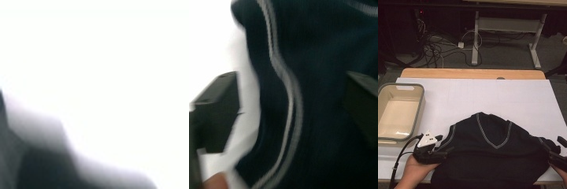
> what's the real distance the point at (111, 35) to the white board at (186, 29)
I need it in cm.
5.9
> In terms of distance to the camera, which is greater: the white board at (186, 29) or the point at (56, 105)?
white board at (186, 29)
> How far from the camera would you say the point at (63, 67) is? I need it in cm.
30.5
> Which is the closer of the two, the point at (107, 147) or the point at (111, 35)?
point at (107, 147)
